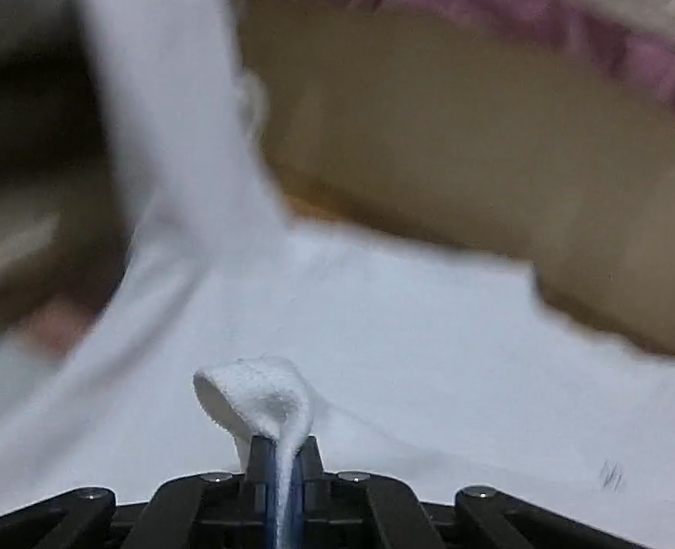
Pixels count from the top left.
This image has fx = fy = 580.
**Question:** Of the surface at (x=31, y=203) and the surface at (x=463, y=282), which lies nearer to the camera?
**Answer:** The surface at (x=31, y=203).

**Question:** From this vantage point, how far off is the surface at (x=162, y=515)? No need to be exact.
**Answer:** 0.09m.

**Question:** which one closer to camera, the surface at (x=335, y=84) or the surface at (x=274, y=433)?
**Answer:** The surface at (x=274, y=433).

